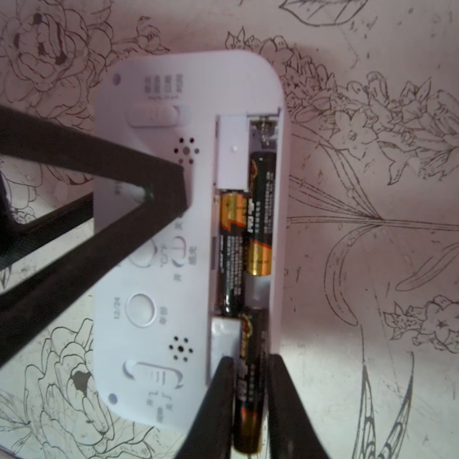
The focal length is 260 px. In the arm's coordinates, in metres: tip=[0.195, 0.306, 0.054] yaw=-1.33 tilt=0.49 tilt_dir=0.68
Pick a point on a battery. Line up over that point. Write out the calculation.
Battery: at (248, 413)
Going straight down, the gripper lands at: (250, 372)
Error right in the picture ≈ 0.001 m
Error up in the picture ≈ -0.009 m
Picture right, in the arm's axes = (cos(yaw), sin(yaw)) = (cos(-1.33), sin(-1.33)) = (0.238, -0.971)
Picture up, in the arm's axes = (-sin(yaw), cos(yaw)) = (0.971, 0.238)
Move = error right · picture right + error up · picture up = 0.001 · (0.238, -0.971) + (-0.009) · (0.971, 0.238) = (-0.009, -0.003) m
New position = tip + move = (0.195, 0.306) + (-0.009, -0.003) = (0.186, 0.303) m
Distance to move = √((-0.009)² + (-0.003)²) = 0.009 m
Lined up to begin with (within 0.02 m)? 0.009 < 0.02, so yes
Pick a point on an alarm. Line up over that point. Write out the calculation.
Alarm: at (163, 254)
Going straight down, the gripper lands at: (250, 372)
Error right in the picture ≈ -0.034 m
Error up in the picture ≈ 0.040 m
Picture right, in the arm's axes = (cos(yaw), sin(yaw)) = (cos(-1.33), sin(-1.33)) = (0.238, -0.971)
Picture up, in the arm's axes = (-sin(yaw), cos(yaw)) = (0.971, 0.238)
Move = error right · picture right + error up · picture up = -0.034 · (0.238, -0.971) + 0.040 · (0.971, 0.238) = (0.031, 0.043) m
New position = tip + move = (0.195, 0.306) + (0.031, 0.043) = (0.226, 0.349) m
Distance to move = √(0.031² + 0.043²) = 0.053 m
Lined up to begin with (within 0.02 m)? 0.053 ≥ 0.02, so no
